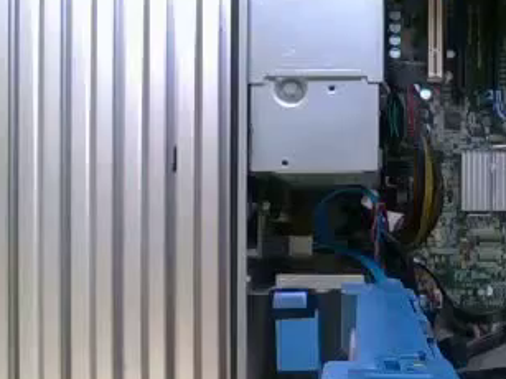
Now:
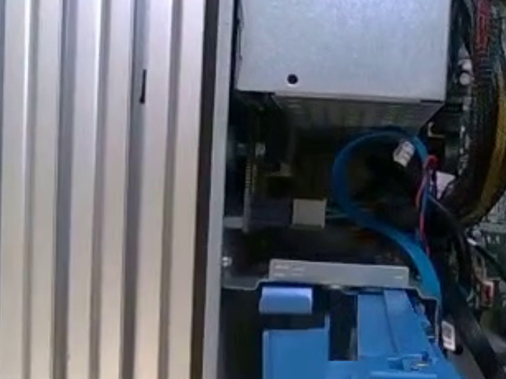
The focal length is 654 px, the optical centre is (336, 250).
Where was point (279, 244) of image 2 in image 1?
[281, 266]
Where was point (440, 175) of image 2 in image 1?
[392, 214]
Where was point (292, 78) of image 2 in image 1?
[284, 162]
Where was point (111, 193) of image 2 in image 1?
[154, 239]
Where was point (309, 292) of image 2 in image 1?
[303, 294]
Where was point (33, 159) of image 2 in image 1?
[95, 216]
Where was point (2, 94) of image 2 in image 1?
[70, 170]
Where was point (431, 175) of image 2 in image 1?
[382, 216]
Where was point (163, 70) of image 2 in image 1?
[189, 149]
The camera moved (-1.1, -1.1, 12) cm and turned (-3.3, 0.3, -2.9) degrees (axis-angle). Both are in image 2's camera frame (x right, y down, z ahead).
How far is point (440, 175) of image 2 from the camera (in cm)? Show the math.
In image 1: (392, 214)
Lens distortion: small
Corrected for the turn = (392, 214) rotated by (3.3, -0.3, 2.9) degrees = (392, 179)
Disparity in x = 392 - 440 = -48 px
Pixels from centre = 392 - 336 = 56 px
Depth = (focal length · move right - pixels from centre · move ahead) / disparity = (654 · (-1.1) - 56 · 12) / (-48) = (-719.4 - 672) / (-48) = -1391.4 / (-48) = 29.0 cm
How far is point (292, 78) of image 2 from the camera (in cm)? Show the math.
In image 1: (284, 162)
Lens distortion: small
Corrected for the turn = (284, 162) rotated by (3.3, -0.3, 2.9) degrees = (286, 121)
Disparity in y = 121 - 78 = 43 px
Pixels from centre = 121 - 250 = -129 px
Depth = (focal length · move down - pixels from centre · move ahead) / disparity = (654 · (-1.1) - (-129) · 12) / 43 = (-719.4 - (-1548)) / 43 = 828.6 / 43 = 19.3 cm
